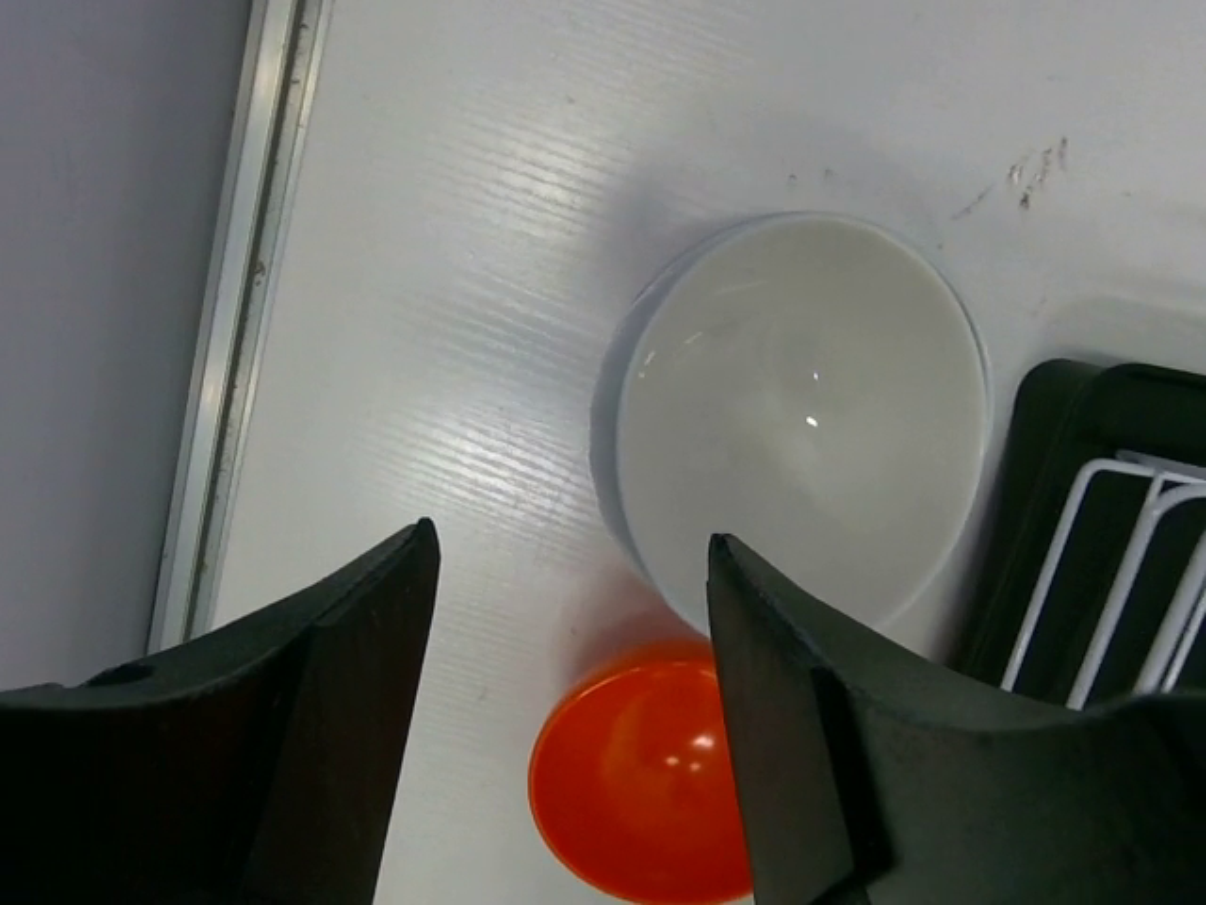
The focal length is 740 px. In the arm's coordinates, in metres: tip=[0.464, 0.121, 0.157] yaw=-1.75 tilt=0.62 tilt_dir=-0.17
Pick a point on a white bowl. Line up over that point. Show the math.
White bowl: at (794, 396)
Going straight down, the gripper lands at: (590, 412)
Offset right in the image ≈ 0.075 m
Offset up in the image ≈ 0.008 m
Image right, in the arm's axes = (cos(yaw), sin(yaw)) = (cos(-1.75), sin(-1.75)) = (-0.178, -0.984)
Image up, in the arm's axes = (-sin(yaw), cos(yaw)) = (0.984, -0.178)
Move = offset right · image right + offset up · image up = 0.075 · (-0.178, -0.984) + 0.008 · (0.984, -0.178) = (-0.005, -0.075) m
Goal = tip + move = (0.464, 0.121) + (-0.005, -0.075) = (0.459, 0.046) m
Length of the move = √((-0.005)² + (-0.075)²) = 0.075 m
Lined up before the move (within 0.02 m)? 0.075 ≥ 0.02, so no
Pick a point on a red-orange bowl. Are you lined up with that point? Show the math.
Red-orange bowl: at (630, 773)
Going straight down, the gripper lands at: (590, 412)
Offset right in the image ≈ 0.018 m
Offset up in the image ≈ -0.148 m
Image right, in the arm's axes = (cos(yaw), sin(yaw)) = (cos(-1.75), sin(-1.75)) = (-0.178, -0.984)
Image up, in the arm's axes = (-sin(yaw), cos(yaw)) = (0.984, -0.178)
Move = offset right · image right + offset up · image up = 0.018 · (-0.178, -0.984) + (-0.148) · (0.984, -0.178) = (-0.149, 0.009) m
Goal = tip + move = (0.464, 0.121) + (-0.149, 0.009) = (0.315, 0.130) m
Length of the move = √((-0.149)² + 0.009²) = 0.149 m
Lined up (within 0.02 m)? 0.149 ≥ 0.02, so no
